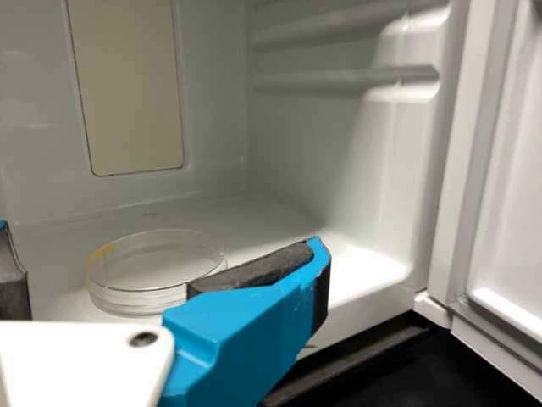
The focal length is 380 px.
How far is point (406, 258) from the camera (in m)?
0.294
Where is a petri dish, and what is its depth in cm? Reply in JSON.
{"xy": [140, 273], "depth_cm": 28.7}
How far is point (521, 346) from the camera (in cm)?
22.5
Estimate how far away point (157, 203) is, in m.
0.456
